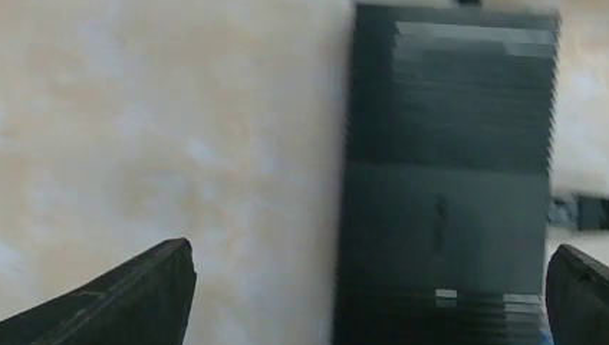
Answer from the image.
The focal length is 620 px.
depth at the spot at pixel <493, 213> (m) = 0.187
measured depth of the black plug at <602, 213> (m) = 0.194
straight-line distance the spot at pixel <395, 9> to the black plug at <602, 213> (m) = 0.094
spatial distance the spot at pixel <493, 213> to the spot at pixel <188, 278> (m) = 0.094
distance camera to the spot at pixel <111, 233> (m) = 0.227
